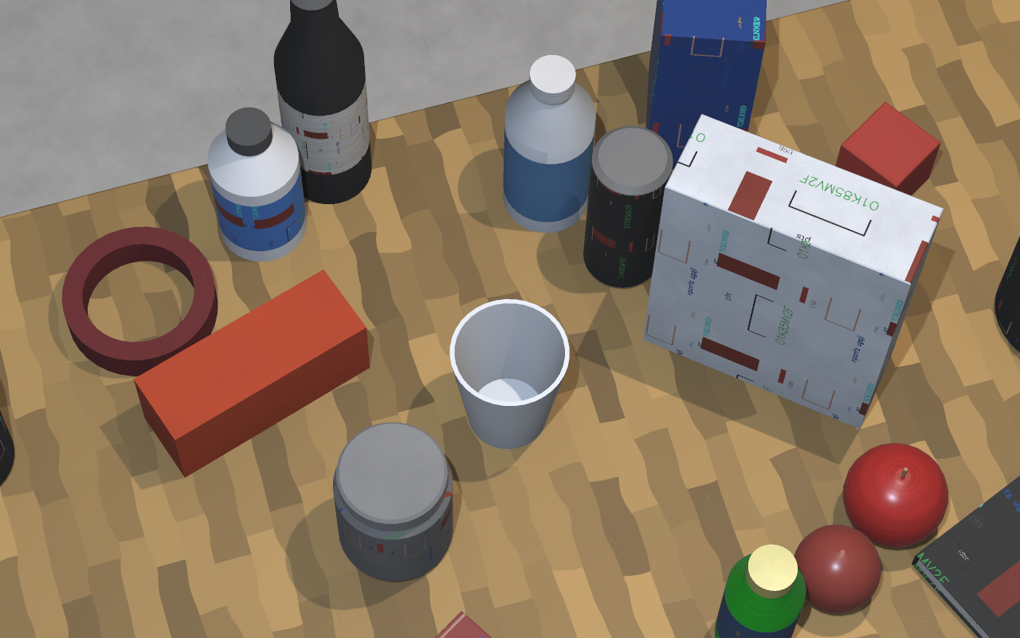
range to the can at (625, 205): 5.0 feet
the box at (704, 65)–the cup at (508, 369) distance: 0.8 feet
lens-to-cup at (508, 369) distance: 5.2 feet
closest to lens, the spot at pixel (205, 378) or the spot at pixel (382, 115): The spot at pixel (205, 378)
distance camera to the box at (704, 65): 5.1 feet
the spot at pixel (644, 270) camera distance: 5.2 feet
